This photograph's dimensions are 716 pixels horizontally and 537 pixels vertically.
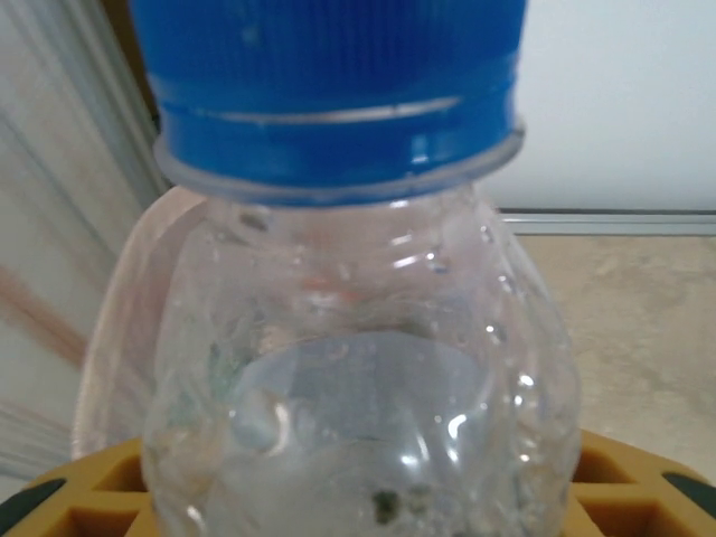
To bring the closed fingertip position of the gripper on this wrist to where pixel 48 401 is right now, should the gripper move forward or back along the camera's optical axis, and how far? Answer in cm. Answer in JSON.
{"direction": "forward", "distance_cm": 30.6}

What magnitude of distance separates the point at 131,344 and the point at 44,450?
0.784 ft

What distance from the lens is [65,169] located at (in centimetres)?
41.9

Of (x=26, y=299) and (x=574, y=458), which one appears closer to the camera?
(x=574, y=458)

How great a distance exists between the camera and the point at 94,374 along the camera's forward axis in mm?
224

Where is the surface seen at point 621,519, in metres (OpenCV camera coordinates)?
(0.036, 0.034, 0.058)

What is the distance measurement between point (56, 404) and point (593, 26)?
27.58 inches

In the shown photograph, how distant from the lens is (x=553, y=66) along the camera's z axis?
0.543 m

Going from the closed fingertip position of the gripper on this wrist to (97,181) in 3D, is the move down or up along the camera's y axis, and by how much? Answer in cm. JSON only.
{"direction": "up", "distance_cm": 12.6}

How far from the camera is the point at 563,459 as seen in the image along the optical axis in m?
0.070

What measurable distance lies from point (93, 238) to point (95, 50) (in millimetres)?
190

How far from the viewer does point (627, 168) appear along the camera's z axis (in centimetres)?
67.9

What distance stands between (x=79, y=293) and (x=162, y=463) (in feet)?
1.482

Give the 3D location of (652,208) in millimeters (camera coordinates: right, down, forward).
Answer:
(522, -99, 752)

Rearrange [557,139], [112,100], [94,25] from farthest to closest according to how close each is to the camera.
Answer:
1. [557,139]
2. [112,100]
3. [94,25]

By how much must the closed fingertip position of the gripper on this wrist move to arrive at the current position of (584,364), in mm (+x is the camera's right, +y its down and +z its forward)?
(293, 91, 456)

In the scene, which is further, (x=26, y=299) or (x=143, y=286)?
(x=26, y=299)

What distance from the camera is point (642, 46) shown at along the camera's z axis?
1.705ft

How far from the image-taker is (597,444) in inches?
2.75

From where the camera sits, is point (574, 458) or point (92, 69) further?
point (92, 69)

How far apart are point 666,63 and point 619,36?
0.082 metres

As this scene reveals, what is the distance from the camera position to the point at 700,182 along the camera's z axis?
0.705 m

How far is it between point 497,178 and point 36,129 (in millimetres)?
607

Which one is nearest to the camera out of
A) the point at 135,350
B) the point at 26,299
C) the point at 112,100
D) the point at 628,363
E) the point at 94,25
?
the point at 135,350

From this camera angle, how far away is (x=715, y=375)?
54.4 cm

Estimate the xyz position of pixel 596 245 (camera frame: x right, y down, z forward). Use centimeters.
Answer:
(36.8, -3.0, 65.5)

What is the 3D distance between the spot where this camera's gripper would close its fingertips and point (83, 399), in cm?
19.0
